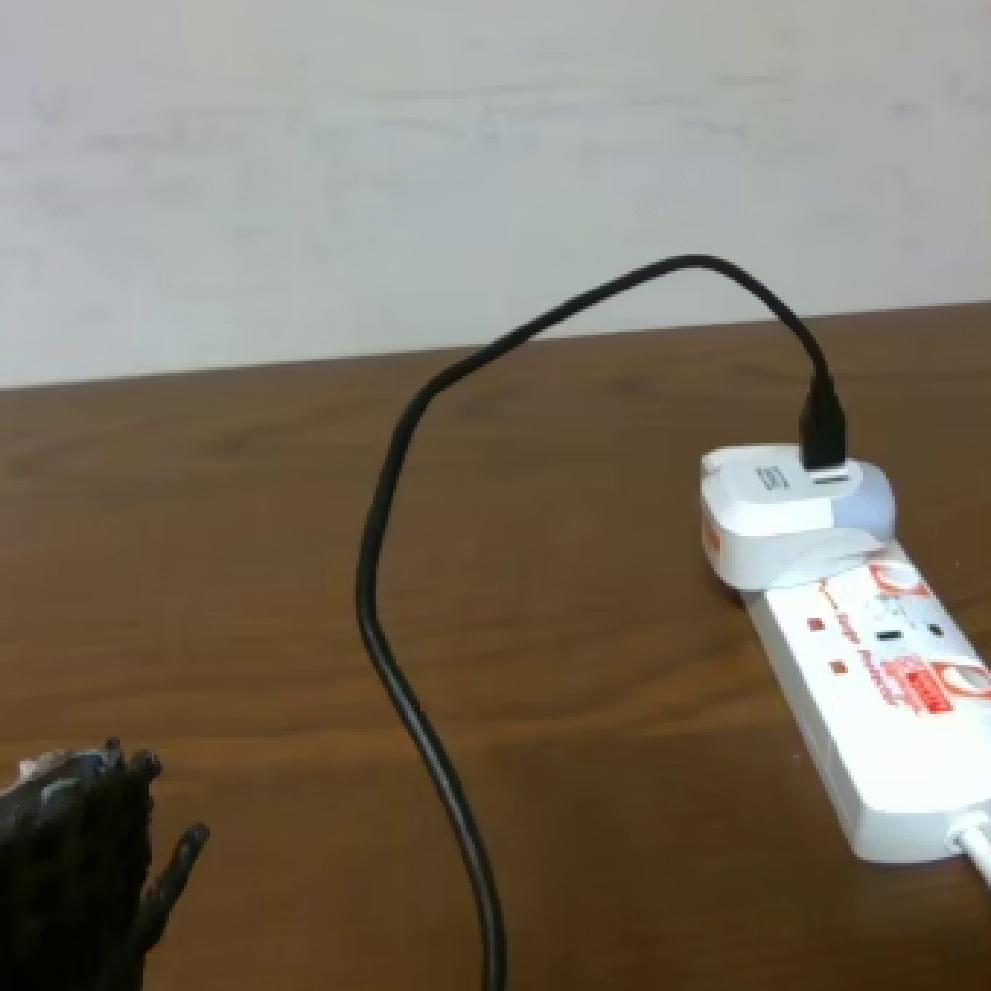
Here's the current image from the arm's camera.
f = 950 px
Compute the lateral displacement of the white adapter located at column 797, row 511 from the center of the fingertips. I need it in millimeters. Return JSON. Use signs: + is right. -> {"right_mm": 70}
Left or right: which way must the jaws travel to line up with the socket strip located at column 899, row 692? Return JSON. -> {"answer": "right"}
